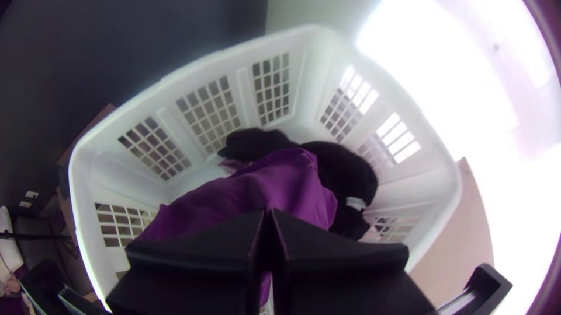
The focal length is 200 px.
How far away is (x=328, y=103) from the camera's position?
0.429 metres

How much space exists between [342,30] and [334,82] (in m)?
0.356

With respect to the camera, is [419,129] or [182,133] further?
[182,133]

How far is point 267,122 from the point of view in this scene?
49.1cm

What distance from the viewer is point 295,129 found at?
514 mm

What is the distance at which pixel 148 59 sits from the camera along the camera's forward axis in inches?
22.98

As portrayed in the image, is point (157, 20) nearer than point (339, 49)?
No

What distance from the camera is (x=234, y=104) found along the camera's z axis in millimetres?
390

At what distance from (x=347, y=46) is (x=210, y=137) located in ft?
1.117

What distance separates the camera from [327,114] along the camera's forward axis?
0.450 meters

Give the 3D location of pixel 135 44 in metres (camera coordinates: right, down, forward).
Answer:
(-0.452, -0.406, 0.501)

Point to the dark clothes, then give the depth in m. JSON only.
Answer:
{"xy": [344, 175], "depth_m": 0.391}

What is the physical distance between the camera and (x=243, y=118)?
0.437m

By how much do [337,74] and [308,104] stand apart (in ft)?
0.409

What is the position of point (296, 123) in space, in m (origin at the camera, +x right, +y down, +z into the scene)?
(0.079, -0.099, 0.515)

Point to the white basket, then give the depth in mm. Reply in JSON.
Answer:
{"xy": [234, 53], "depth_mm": 291}

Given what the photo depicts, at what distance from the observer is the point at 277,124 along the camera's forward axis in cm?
50.9

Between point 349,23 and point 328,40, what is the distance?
12.92 inches

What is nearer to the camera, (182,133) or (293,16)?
(182,133)

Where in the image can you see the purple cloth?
[274, 181]
